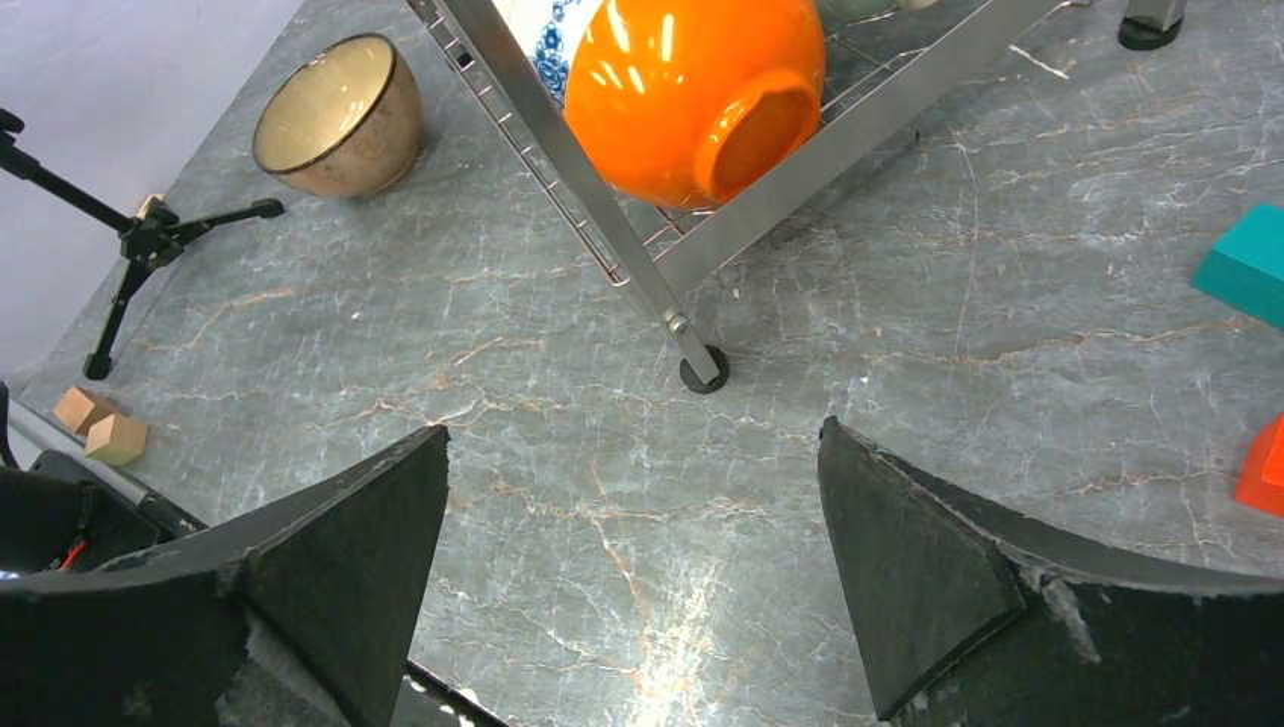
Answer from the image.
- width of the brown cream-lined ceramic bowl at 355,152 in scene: 115mm.
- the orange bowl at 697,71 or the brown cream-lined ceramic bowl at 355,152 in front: The orange bowl.
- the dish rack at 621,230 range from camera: 213mm.
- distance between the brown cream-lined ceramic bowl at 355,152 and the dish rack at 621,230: 304mm.
